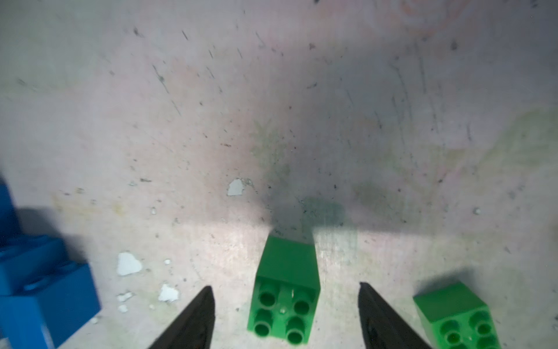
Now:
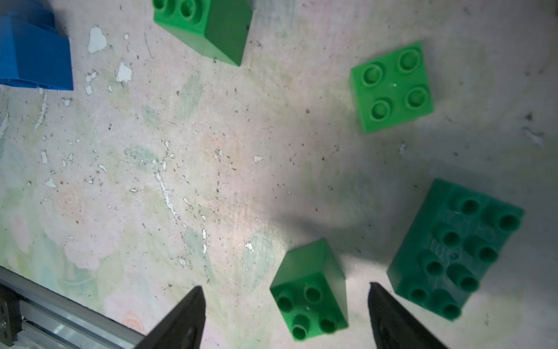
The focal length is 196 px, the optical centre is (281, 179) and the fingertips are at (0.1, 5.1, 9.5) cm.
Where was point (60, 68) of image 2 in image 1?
[86, 300]
